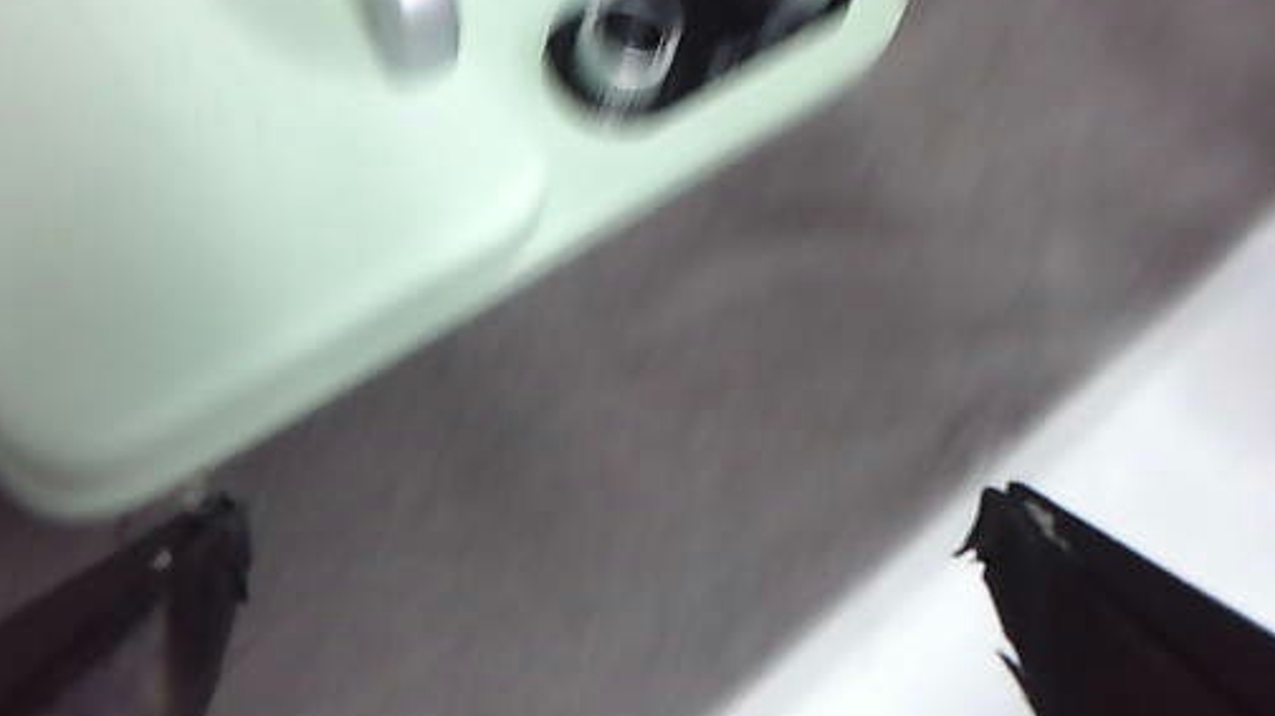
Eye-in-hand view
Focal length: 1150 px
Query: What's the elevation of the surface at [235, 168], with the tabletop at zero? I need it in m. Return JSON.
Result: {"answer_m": 0.090}
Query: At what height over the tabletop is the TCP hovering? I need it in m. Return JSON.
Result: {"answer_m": 0.261}
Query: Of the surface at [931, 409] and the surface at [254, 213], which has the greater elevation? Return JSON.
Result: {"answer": "surface at [254, 213]"}
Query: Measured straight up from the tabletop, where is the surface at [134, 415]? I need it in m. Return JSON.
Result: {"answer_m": 0.087}
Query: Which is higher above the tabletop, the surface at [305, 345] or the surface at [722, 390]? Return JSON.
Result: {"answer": "surface at [305, 345]"}
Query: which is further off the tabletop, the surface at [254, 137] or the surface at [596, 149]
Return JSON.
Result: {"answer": "surface at [254, 137]"}
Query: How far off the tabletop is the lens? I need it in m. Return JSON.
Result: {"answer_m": 0.381}
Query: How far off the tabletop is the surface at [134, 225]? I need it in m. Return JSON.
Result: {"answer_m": 0.089}
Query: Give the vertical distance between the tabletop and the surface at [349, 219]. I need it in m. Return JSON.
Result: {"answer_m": 0.090}
